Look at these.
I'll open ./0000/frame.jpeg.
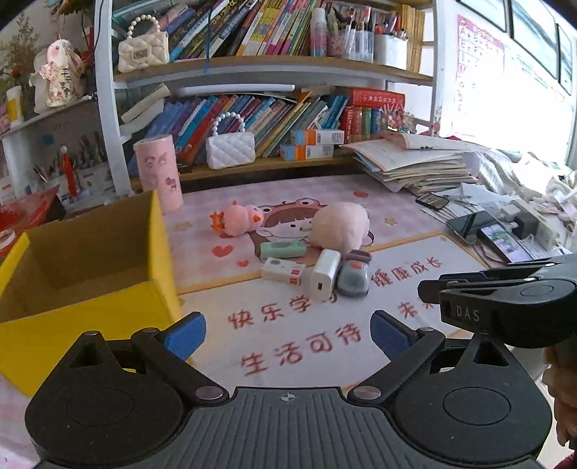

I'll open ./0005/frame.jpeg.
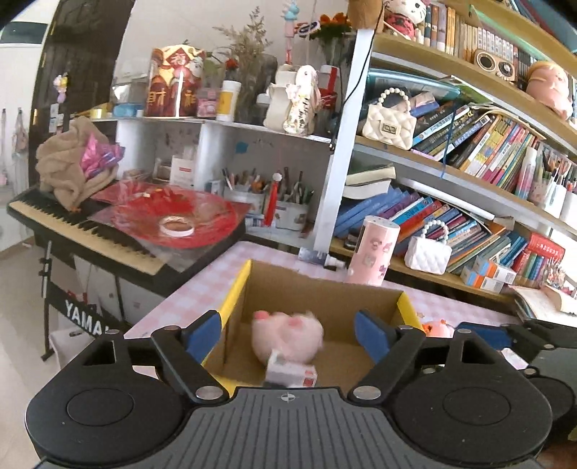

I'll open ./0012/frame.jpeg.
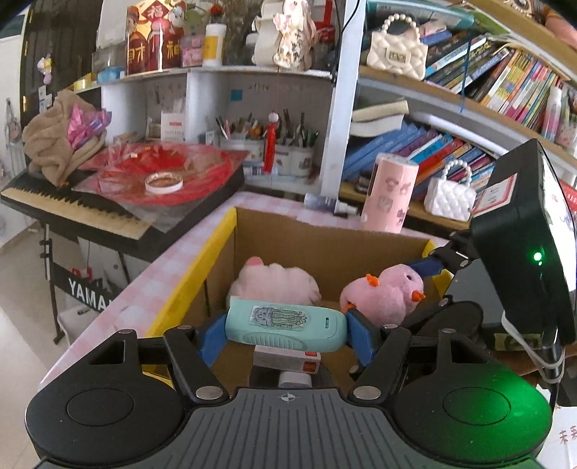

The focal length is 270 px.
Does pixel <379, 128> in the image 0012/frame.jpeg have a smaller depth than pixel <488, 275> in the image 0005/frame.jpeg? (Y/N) Y
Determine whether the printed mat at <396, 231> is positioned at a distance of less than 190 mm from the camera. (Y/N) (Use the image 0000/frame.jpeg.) N
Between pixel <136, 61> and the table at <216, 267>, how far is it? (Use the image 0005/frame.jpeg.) 1140 mm
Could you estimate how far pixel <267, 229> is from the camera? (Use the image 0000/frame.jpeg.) 474 mm
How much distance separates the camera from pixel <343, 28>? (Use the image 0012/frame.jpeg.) 384 mm
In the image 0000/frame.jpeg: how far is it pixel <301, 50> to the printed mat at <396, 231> 545 mm
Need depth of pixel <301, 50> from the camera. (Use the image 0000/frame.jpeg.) 584 mm
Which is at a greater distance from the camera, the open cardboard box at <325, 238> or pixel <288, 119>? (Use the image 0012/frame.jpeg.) Pixel <288, 119>
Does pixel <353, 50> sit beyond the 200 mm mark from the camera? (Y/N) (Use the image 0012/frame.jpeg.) Y
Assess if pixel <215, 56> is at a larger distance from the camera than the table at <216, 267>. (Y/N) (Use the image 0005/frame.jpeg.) Y
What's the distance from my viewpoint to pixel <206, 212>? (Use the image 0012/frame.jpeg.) 502 mm
